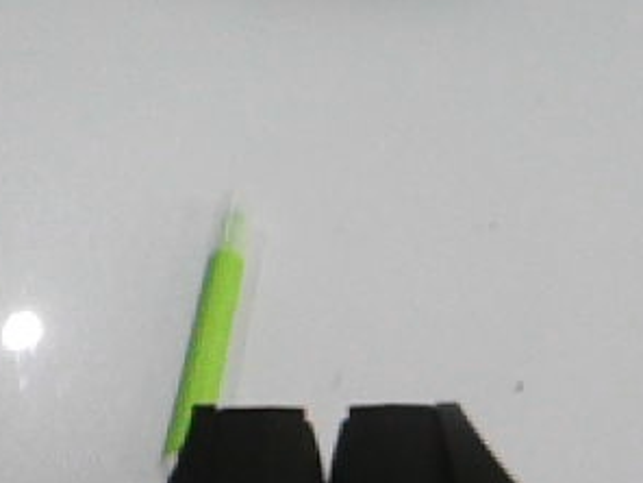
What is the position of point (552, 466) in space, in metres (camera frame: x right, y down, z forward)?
(0.084, 0.082, 0.396)

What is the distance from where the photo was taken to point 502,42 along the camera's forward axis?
532mm

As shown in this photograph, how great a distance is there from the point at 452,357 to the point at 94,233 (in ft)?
0.516

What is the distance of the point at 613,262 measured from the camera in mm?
454

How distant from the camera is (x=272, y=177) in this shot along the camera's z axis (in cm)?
47.3

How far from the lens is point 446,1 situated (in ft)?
1.802

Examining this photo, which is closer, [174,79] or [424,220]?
[424,220]

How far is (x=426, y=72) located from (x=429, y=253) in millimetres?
108

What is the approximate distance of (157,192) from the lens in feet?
1.524

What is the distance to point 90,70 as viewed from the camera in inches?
19.98

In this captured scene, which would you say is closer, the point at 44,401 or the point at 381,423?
the point at 381,423

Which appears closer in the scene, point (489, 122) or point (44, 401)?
point (44, 401)

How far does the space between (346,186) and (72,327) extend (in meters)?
0.133

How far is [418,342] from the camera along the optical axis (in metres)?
0.425

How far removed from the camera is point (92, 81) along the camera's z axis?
0.504 meters

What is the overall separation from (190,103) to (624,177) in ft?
0.661

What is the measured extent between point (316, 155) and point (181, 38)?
3.94 inches

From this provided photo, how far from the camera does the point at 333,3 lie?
544 millimetres

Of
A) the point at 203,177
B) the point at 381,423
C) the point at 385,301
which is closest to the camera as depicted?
the point at 381,423

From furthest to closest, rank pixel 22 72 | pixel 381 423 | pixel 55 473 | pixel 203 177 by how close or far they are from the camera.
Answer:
pixel 22 72, pixel 203 177, pixel 55 473, pixel 381 423

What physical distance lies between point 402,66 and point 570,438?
0.203 meters

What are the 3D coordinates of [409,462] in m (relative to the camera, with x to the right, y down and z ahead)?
(0.009, 0.022, 0.107)

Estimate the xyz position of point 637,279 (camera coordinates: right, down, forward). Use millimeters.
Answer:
(131, 16, 449)
